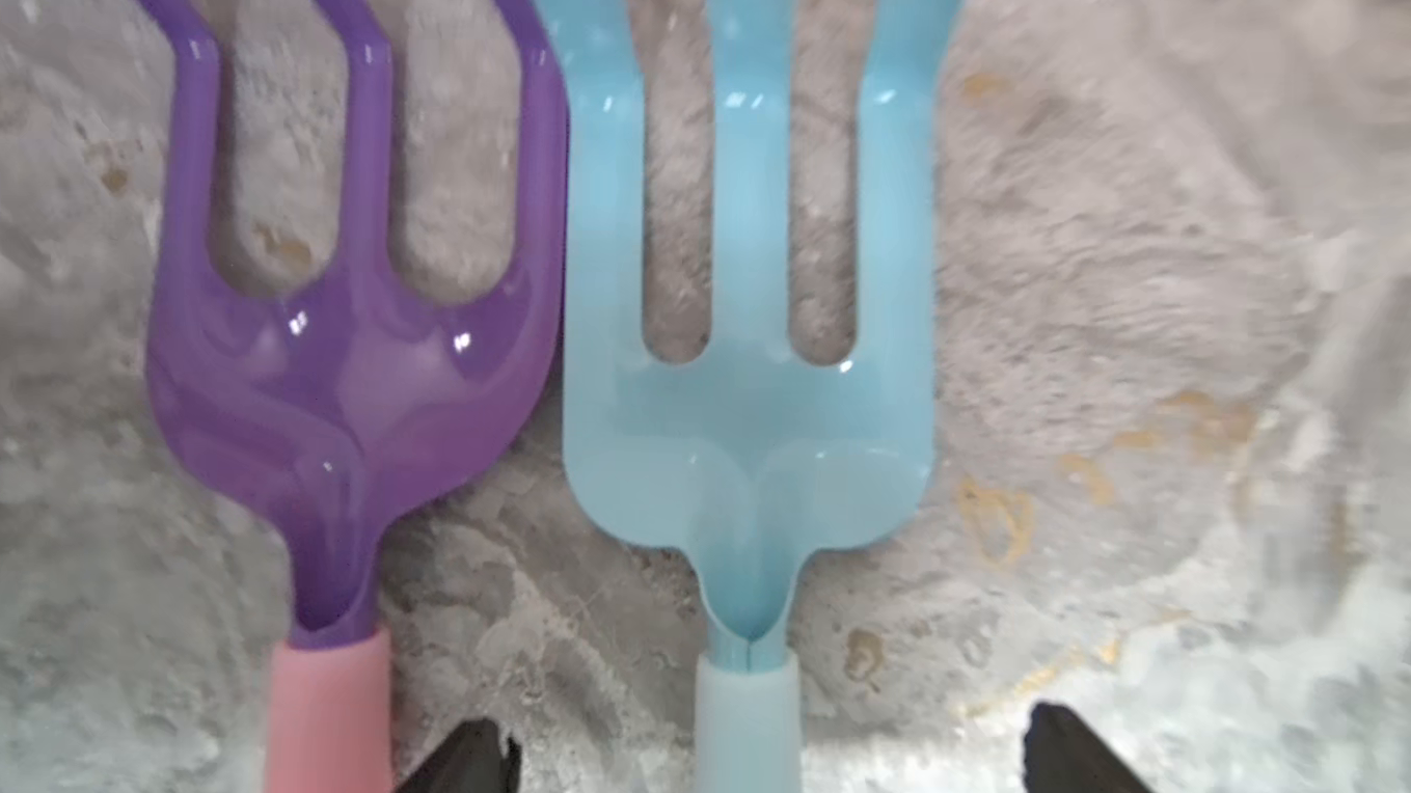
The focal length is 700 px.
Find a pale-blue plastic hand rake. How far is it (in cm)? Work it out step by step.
Pixel: (743, 375)
Edges: (562, 453), (933, 451)
Size in pixels = sqrt((933 - 562)^2 + (453 - 451)^2) = 371 px
True size: about 6.5 cm
Depth = focal length * true size / size in pixels = 700 * 6.5 / 371 = 12.3 cm
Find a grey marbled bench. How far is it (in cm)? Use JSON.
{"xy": [1295, 355], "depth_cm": 12.8}
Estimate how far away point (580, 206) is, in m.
0.124
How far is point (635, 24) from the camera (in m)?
0.126
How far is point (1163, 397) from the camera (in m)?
0.127
